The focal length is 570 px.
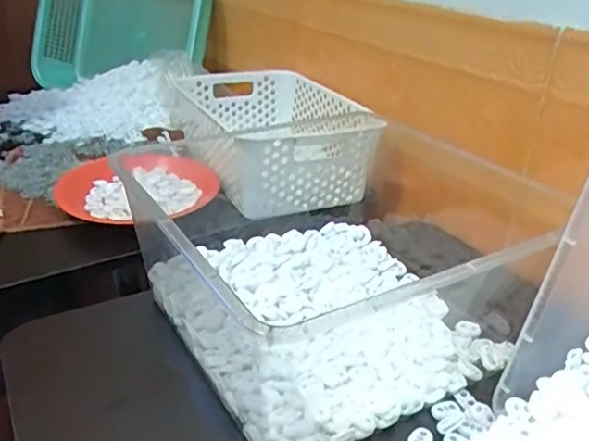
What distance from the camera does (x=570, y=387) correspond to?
409 millimetres

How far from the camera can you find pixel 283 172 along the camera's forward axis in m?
0.685

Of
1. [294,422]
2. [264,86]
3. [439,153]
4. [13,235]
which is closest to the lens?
[294,422]

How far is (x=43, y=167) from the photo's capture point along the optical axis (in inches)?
31.58

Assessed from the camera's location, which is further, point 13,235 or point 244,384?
point 13,235

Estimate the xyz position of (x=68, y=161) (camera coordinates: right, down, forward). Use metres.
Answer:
(-0.324, -0.085, 0.822)

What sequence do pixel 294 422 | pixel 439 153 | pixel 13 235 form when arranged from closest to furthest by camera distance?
pixel 294 422, pixel 13 235, pixel 439 153

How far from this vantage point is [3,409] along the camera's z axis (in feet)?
4.221

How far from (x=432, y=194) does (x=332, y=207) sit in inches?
6.90

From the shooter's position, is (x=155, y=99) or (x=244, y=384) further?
(x=155, y=99)

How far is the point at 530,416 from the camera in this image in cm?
40.7

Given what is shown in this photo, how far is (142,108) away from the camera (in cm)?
104.5

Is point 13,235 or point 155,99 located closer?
point 13,235

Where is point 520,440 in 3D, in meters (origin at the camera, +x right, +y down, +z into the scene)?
(0.155, 0.151, 0.391)

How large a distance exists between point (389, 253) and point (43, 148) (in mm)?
608

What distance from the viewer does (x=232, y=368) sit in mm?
445

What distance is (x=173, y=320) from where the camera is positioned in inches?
19.32

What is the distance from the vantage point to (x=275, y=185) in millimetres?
686

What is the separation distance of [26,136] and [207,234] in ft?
1.614

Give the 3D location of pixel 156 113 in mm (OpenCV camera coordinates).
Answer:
(-254, -198, 1056)

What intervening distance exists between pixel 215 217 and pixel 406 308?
271mm

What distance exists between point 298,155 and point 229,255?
0.559 ft

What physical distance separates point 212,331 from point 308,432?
0.126 m
